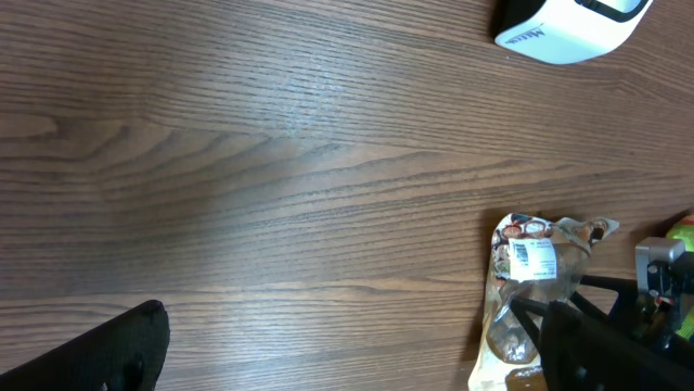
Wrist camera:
Distance of the white label near (531, 251) from the lens?

34 cm.

How wide is the white label near (531, 251) where the fingers would close on it?

4 cm.

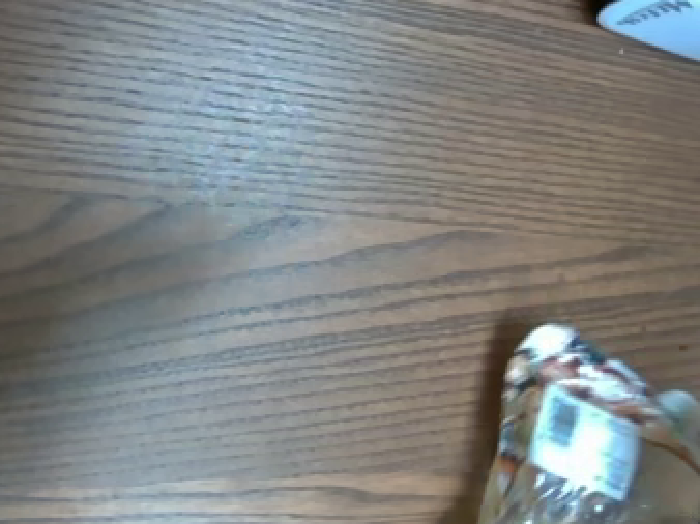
Distance of the white label near (585, 440) from the lens?

31 cm.

